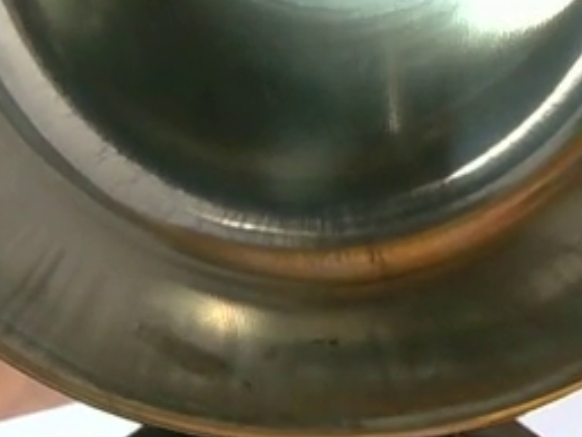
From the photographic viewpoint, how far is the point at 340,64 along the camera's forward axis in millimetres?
111

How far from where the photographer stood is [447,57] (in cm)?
11.1

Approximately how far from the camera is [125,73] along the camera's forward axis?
0.366 ft

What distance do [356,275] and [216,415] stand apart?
0.97 inches

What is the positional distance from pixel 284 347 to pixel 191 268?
0.015 m

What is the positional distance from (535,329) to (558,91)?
1.27 inches

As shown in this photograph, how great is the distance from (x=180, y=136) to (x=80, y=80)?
1.4 cm

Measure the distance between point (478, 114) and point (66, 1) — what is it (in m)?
0.053

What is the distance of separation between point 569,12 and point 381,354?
5.0cm

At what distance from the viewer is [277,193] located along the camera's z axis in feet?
0.364

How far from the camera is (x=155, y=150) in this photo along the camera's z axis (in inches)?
4.40

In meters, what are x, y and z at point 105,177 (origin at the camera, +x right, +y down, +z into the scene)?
(-0.022, -0.005, 0.109)

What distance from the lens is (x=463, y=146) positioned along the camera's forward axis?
0.364ft

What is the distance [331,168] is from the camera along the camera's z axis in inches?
4.40

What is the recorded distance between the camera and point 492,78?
0.364 ft

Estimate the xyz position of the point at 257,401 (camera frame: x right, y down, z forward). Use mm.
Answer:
(-3, 19, 93)

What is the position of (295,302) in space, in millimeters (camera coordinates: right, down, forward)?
(1, 10, 103)

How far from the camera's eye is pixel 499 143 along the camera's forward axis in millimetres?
111
